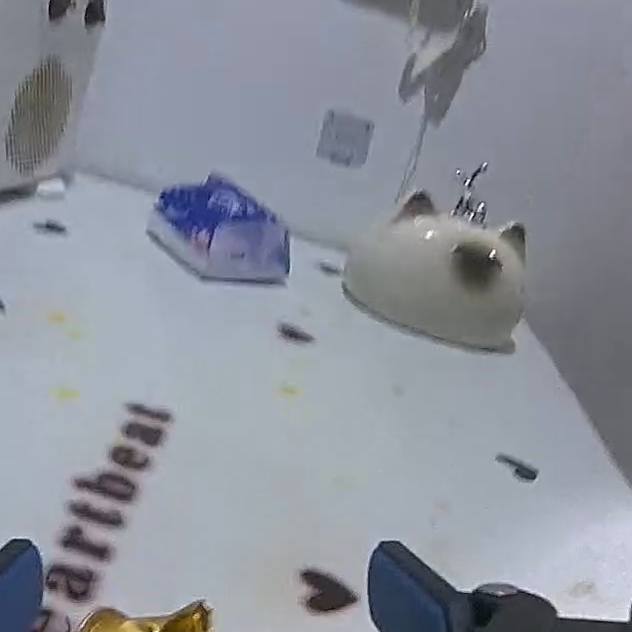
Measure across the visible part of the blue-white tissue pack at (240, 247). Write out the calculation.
Real size ≈ 14.2 cm
Endpoints: (160, 191), (286, 279)
Size in pixels = √((286 - 160)² + (279 - 191)²) = 154 px
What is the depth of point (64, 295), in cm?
51.1
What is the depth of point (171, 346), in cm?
48.7
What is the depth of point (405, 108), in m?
0.771
